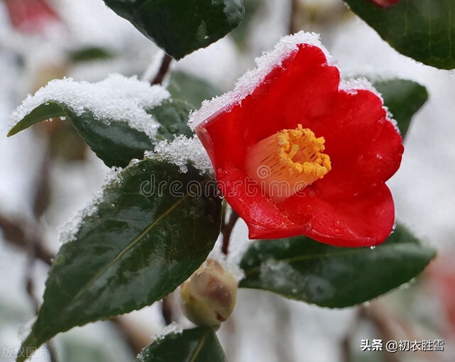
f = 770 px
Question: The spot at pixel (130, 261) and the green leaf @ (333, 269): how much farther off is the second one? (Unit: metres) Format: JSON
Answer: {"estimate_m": 0.058}

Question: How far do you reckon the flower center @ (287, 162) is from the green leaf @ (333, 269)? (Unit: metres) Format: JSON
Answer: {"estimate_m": 0.048}

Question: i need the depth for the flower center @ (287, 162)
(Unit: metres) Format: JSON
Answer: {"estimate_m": 0.211}

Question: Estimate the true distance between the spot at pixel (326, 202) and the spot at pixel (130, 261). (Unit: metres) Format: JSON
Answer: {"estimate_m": 0.057}

